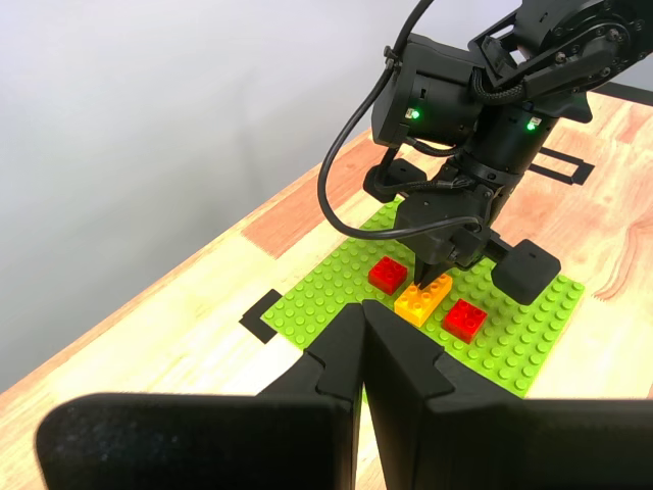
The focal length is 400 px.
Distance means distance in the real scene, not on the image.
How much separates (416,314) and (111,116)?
80.9cm

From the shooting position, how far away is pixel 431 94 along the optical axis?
0.30m

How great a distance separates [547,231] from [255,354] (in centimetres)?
38.6

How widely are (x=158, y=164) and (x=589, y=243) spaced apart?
3.063 ft

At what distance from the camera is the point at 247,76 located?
1.09m

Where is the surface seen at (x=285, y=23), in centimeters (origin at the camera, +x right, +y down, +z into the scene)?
(-10.6, -60.7, 110.0)

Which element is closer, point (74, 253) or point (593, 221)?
point (593, 221)

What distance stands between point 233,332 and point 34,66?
67.7 cm

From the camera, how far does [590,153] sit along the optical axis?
1.980ft

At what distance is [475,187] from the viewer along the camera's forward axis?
32.9 cm

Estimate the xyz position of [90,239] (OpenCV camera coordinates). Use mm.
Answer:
(-568, -12, 970)

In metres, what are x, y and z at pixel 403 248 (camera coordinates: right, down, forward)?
(0.099, 0.005, 0.500)

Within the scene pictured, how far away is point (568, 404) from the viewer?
0.114ft

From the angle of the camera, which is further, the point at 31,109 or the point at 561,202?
the point at 31,109

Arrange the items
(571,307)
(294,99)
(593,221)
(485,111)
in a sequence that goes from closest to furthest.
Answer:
(485,111)
(571,307)
(593,221)
(294,99)

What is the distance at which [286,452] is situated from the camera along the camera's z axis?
36 mm

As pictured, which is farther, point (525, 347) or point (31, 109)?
point (31, 109)

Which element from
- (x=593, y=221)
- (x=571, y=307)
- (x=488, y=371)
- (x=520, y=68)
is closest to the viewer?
(x=520, y=68)

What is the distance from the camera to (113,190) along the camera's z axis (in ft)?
3.15

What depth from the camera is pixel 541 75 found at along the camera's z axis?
27.4 cm

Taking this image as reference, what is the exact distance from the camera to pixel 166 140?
1.00 metres

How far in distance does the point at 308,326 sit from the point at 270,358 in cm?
5.2

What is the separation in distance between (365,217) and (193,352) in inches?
10.76
